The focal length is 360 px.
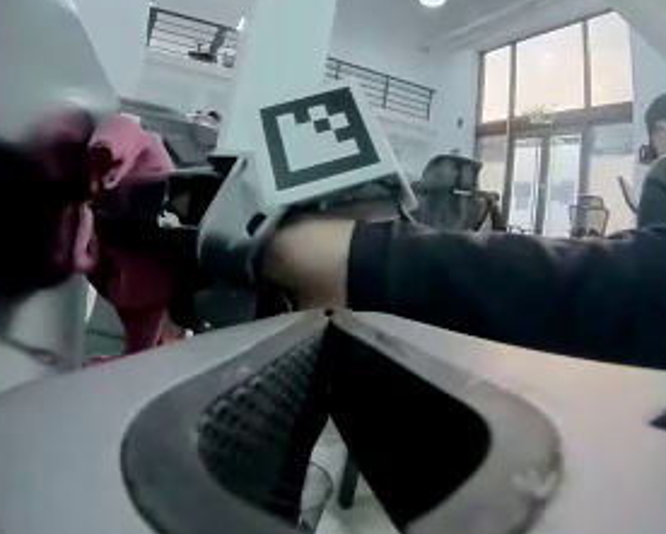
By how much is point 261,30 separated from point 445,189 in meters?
1.224

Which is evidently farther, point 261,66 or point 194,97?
point 194,97

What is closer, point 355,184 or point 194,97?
point 355,184

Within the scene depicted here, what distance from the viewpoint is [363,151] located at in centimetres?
16.1

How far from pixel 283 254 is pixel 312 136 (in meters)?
0.057

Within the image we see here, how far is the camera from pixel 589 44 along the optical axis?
173.65 inches

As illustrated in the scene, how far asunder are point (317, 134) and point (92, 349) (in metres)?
1.338

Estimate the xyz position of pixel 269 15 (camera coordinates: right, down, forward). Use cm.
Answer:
(-15.7, -58.8, 71.9)

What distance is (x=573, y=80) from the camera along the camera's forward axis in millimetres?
4769

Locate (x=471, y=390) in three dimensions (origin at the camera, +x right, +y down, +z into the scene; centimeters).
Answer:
(2.8, 2.6, 7.6)

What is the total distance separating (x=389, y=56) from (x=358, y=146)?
7695 mm

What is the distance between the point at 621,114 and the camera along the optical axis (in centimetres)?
421.9

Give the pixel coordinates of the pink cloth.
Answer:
(133, 279)

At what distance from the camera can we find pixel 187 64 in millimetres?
5468

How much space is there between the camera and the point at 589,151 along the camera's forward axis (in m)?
4.758

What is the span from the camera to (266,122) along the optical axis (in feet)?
0.554

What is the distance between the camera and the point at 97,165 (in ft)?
0.586
